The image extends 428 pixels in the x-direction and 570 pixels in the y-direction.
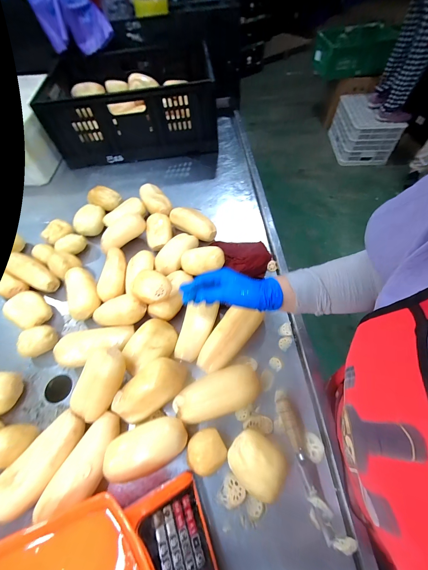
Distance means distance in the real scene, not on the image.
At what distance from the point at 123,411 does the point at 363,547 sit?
42.5 cm

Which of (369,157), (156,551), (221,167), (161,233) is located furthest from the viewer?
(369,157)

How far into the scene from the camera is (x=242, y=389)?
16.76 inches

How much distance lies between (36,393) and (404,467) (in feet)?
2.09

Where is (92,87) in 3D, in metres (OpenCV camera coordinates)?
(-0.511, -0.835, 0.987)

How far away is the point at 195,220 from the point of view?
65.3 centimetres

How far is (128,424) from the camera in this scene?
0.45 m

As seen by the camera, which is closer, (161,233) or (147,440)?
(147,440)

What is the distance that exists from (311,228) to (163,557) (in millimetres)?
1857

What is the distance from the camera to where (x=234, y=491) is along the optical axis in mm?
392

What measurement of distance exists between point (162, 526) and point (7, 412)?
1.279 ft

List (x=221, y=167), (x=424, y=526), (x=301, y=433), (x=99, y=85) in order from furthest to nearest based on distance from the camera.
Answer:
(x=99, y=85) → (x=221, y=167) → (x=301, y=433) → (x=424, y=526)

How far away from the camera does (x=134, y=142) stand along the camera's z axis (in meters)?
0.90

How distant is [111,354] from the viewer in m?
0.44

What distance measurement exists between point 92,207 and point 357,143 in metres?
2.37

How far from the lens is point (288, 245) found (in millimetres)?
1721

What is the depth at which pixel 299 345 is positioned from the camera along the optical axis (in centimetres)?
51.5

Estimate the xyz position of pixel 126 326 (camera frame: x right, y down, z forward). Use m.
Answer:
(-0.194, 0.094, 0.522)

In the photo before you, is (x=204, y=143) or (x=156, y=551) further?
(x=204, y=143)

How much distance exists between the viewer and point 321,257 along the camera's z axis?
1.69m

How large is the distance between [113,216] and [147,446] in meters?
0.60

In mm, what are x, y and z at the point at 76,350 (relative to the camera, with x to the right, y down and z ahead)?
(-291, 139, 494)
